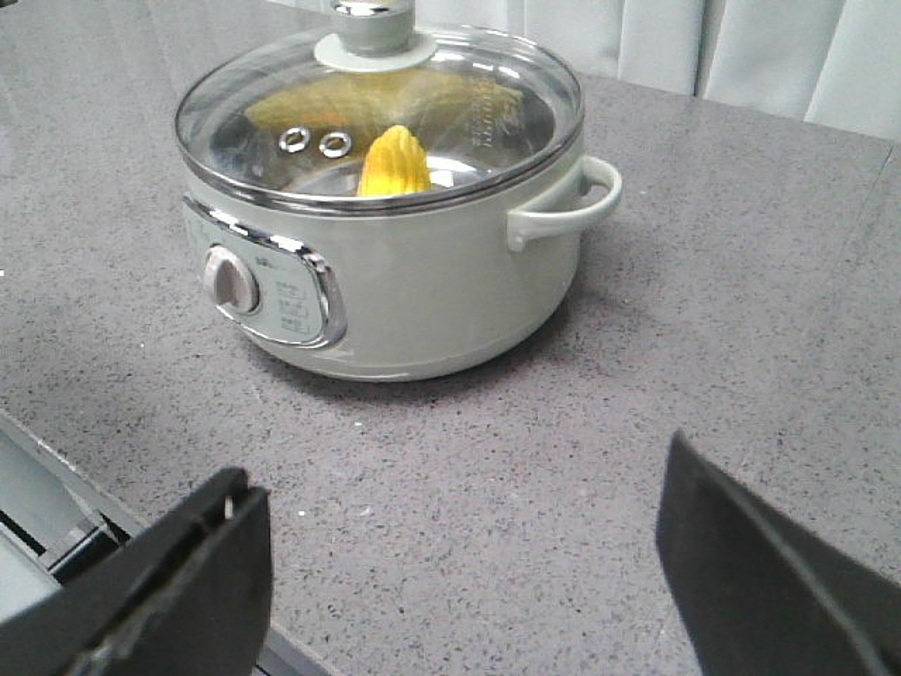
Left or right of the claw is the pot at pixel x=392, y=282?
Left.
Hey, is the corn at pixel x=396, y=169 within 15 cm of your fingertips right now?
No.
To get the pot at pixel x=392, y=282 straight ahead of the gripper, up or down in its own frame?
Down.
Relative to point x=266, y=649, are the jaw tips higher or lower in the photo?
Higher.
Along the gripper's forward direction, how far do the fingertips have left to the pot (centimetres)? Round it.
24 cm.
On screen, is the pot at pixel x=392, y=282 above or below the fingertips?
Above.
